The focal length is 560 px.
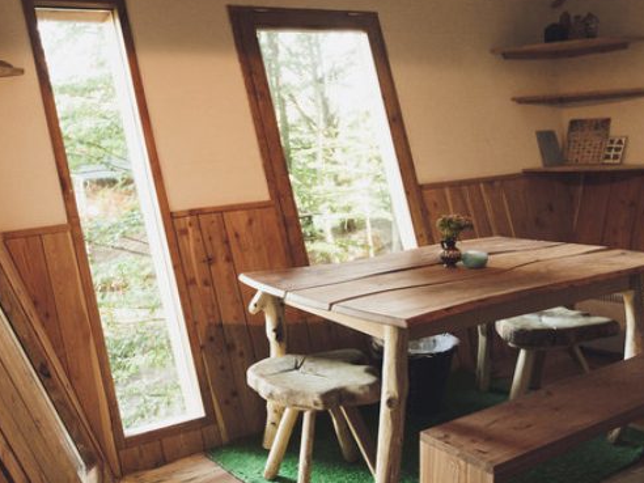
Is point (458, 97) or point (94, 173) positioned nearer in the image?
point (94, 173)

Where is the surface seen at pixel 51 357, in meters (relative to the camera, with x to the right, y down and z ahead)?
(-1.14, 0.49, 2.19)

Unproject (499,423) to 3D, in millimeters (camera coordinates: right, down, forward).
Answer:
(589, 621, 1984)

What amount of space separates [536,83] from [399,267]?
2.44 m

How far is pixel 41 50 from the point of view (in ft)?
7.94

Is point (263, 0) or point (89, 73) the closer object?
point (89, 73)

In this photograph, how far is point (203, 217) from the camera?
9.13 ft

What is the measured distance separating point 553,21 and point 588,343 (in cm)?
226

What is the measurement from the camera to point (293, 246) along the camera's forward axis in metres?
3.05

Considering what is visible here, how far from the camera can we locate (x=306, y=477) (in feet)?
7.32

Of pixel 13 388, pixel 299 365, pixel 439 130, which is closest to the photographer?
pixel 13 388

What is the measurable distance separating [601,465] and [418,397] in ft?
2.67

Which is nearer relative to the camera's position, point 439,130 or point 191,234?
point 191,234

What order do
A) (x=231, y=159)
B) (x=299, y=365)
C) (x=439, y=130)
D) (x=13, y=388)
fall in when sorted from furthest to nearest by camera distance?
(x=439, y=130), (x=231, y=159), (x=299, y=365), (x=13, y=388)

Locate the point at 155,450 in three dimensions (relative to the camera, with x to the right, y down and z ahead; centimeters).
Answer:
(-81, 101, 256)

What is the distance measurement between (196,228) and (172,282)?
299 millimetres

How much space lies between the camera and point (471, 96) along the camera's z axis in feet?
13.0

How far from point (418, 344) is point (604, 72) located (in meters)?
2.50

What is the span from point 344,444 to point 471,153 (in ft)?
7.29

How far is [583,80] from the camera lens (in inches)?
170

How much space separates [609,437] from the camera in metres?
2.75

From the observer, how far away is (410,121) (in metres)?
3.65

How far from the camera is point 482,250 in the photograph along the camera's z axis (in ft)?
9.37
